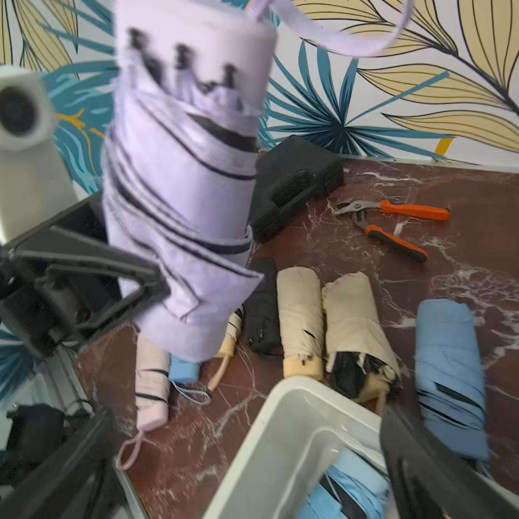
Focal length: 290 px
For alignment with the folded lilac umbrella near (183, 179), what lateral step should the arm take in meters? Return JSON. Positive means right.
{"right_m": -0.024}
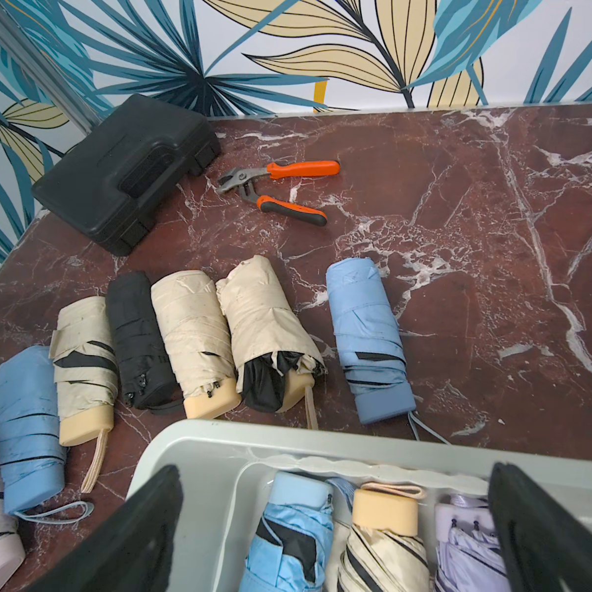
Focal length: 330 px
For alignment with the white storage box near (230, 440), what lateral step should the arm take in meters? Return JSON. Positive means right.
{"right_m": -0.064}
